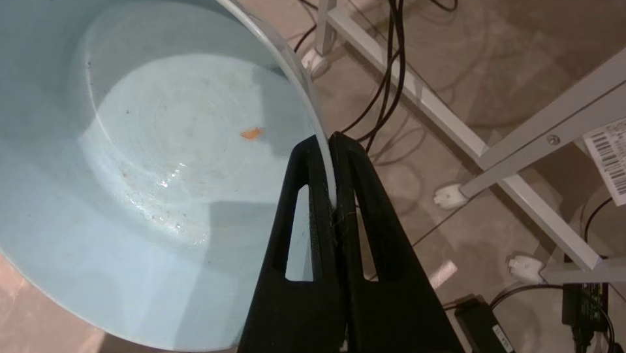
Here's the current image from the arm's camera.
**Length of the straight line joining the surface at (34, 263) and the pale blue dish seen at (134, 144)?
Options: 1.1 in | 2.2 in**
2.2 in

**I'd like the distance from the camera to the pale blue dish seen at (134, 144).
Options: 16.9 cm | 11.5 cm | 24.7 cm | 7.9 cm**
16.9 cm

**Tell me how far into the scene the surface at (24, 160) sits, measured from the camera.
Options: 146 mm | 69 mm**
146 mm

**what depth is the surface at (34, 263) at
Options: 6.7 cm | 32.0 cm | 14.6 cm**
14.6 cm

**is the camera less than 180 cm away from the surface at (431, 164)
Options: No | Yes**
Yes

